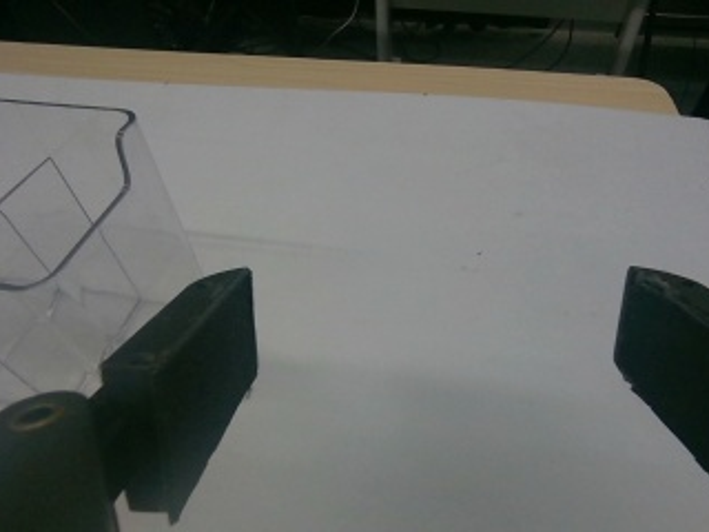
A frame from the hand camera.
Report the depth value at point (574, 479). 16.6 cm
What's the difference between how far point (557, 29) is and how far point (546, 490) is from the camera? 161.6 cm
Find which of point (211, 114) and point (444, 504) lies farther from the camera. Point (211, 114)
